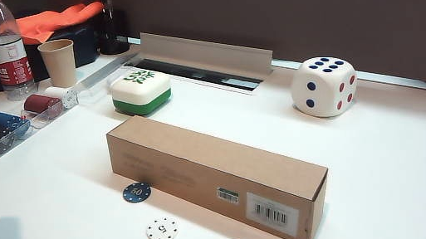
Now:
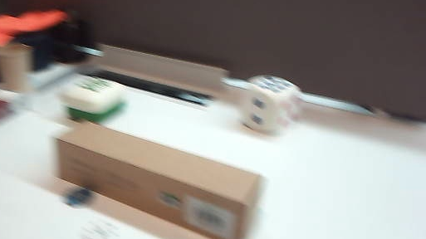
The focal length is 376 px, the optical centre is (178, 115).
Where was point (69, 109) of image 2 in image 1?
[116, 103]
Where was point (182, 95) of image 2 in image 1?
[228, 81]
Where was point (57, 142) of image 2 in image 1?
[108, 137]
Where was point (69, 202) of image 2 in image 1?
[127, 198]
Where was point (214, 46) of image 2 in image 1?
[259, 27]
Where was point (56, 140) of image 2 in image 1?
[107, 135]
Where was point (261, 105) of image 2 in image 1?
[313, 87]
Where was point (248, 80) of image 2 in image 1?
[297, 61]
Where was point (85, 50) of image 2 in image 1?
[126, 39]
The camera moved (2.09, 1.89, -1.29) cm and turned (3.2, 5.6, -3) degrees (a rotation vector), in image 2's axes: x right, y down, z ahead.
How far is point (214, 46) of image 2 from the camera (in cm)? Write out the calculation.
Same point in image 1: (259, 27)
Lens distortion: small
With the camera's turn undone = (259, 27) rotated by (-3.2, -5.6, 3) degrees = (224, 53)
Parallax in x = 224 − 214 = 10 px
Pixels from centre = 224 − 178 = 46 px
Depth = (focal length × move right − pixels from centre × move ahead) ÷ parallax = (376 × 2.09 − 46 × (-1.29)) ÷ 10 = (785.84 − (-59.34)) ÷ 10 = 845.18 ÷ 10 = 84.5 cm
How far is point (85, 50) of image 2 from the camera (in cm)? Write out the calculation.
Same point in image 1: (126, 39)
Lens distortion: small
With the camera's turn undone = (126, 39) rotated by (-3.2, -5.6, 3) degrees = (92, 56)
Parallax in x = 92 − 85 = 7 px, too small to triangulate
Estimated depth ≈ 105.1 cm
